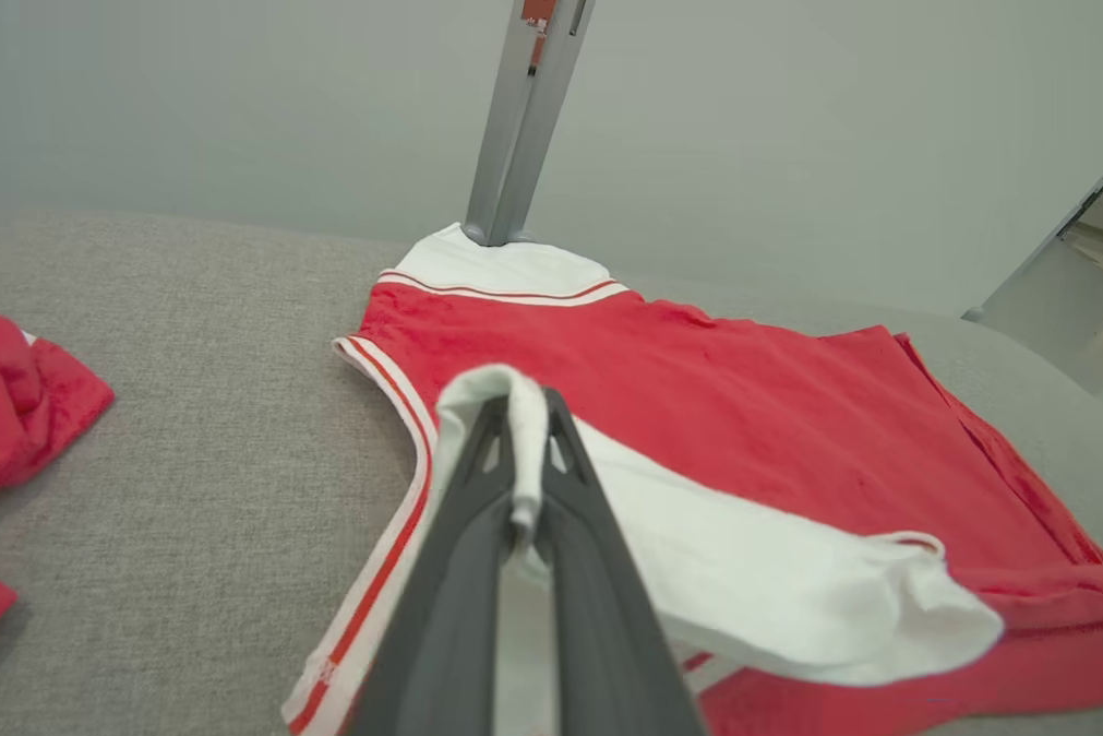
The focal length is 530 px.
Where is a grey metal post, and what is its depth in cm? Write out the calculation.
Position in the image: (525, 121)
Edge pixels: (489, 110), (554, 127)
Apparent size = sqrt((554 - 489)^2 + (127 - 110)^2) = 67 px
Actual size: about 7.6 cm
Depth = focal length * actual size / apparent size = 530 * 7.6 / 67 = 60.1 cm
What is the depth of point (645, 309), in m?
0.33
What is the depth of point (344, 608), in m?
0.17
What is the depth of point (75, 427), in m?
0.18
